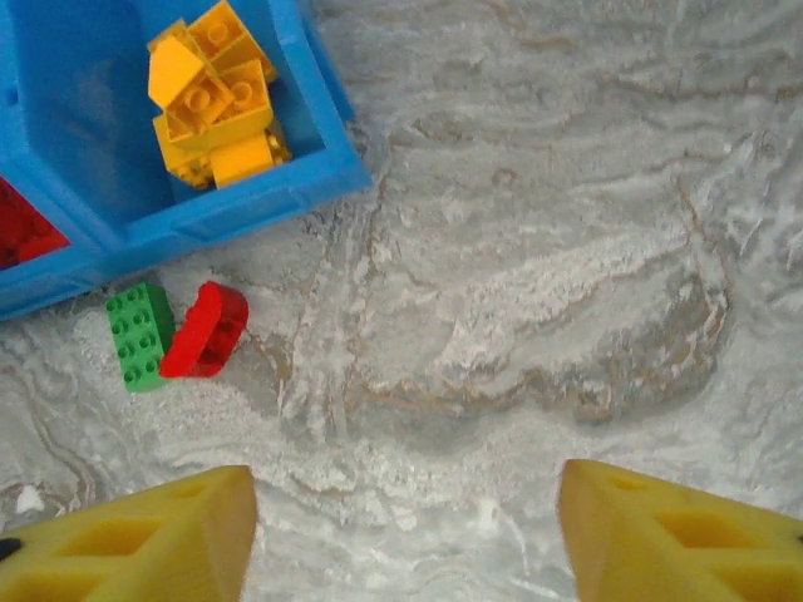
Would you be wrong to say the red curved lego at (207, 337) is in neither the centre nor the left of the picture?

Yes

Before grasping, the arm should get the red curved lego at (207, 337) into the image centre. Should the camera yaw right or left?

Left

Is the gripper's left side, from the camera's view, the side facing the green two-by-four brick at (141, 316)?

Yes

